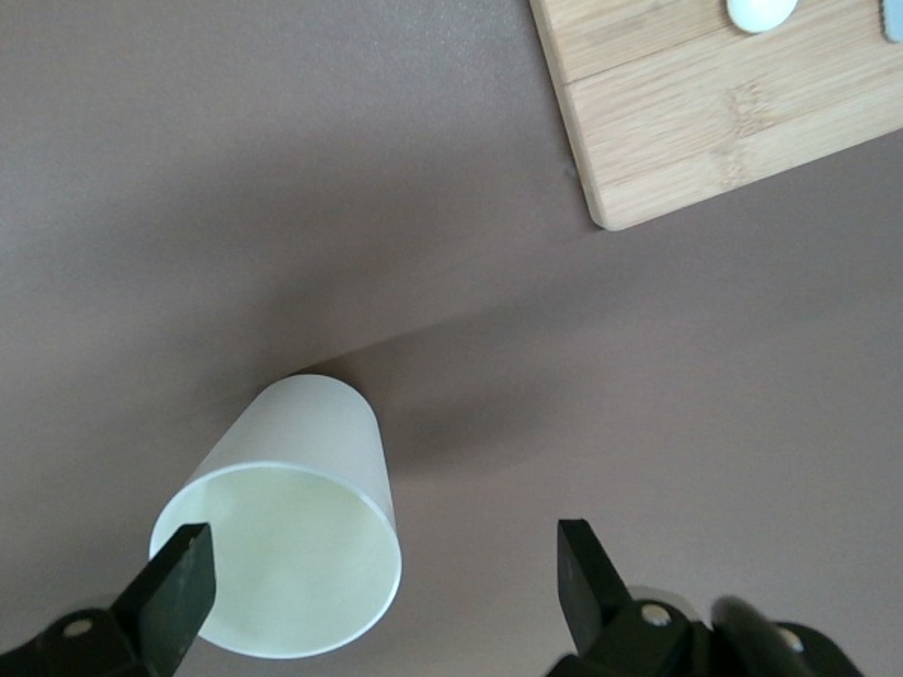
[request] The white cup located at (x=290, y=488) is fixed in place; which horizontal direction should the wooden cutting board located at (x=686, y=109) be shifted to reach it? Return JSON.
[reply] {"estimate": "left"}
[request] Moving the wooden cutting board located at (x=686, y=109) toward the white cup located at (x=290, y=488): up or down, as seen in the picture? Return JSON.
[reply] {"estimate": "down"}
